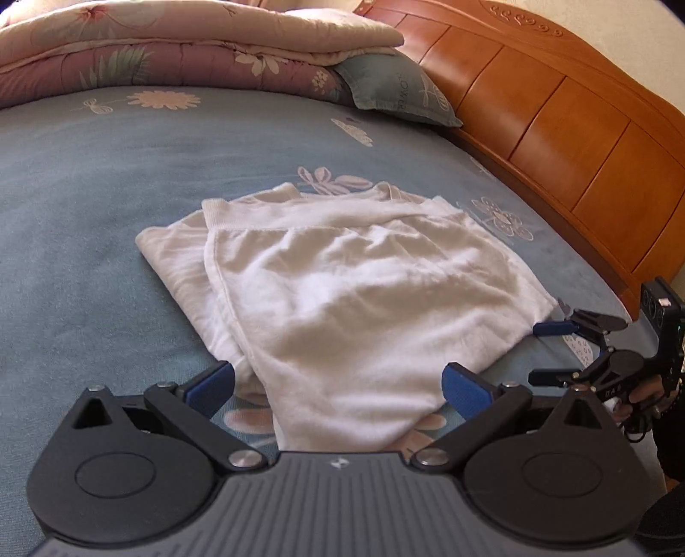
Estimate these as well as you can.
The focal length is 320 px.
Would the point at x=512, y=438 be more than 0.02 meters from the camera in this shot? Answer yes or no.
yes
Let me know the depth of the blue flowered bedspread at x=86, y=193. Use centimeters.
It's about 23 centimeters away.
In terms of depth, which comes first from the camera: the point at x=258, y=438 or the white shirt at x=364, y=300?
That's the point at x=258, y=438.
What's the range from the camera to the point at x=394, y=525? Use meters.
Maybe 0.04 meters.
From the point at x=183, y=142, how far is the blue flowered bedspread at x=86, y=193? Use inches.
It comes to 7 inches.
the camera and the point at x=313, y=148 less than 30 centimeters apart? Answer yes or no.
no
